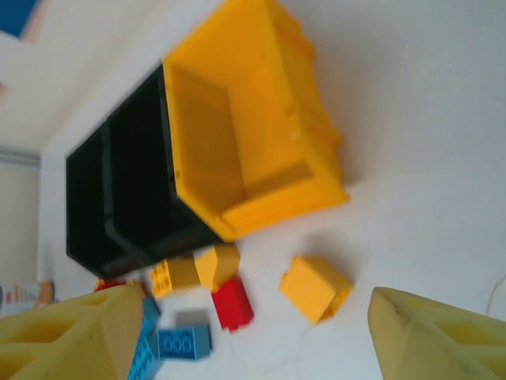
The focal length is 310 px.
<question>If the image were rotated 180 degrees, which side would the adjoining black bin located at (129, 222) be on, left or right?</question>
<answer>Right</answer>
<question>If the yellow brick located at (313, 285) and the small blue brick located at (188, 343) swapped places, which one would move rightward in the picture, the small blue brick located at (188, 343) or the yellow brick located at (313, 285)?</question>
<answer>The small blue brick</answer>
<question>Which direction, right or left, do you sweep the yellow brick located at (313, 285) to get it closer to the gripper, as the camera sees it?</question>
<answer>Left</answer>
<question>Which side of the photo, bottom or top, should a crop start from so that the yellow brick located at (313, 285) disappears before the small blue brick located at (188, 343)?</question>
<answer>Top</answer>
<question>If I tell the robot to shift its gripper rightward in the camera frame, will that help it reach the small blue brick located at (188, 343)?</question>
<answer>No</answer>
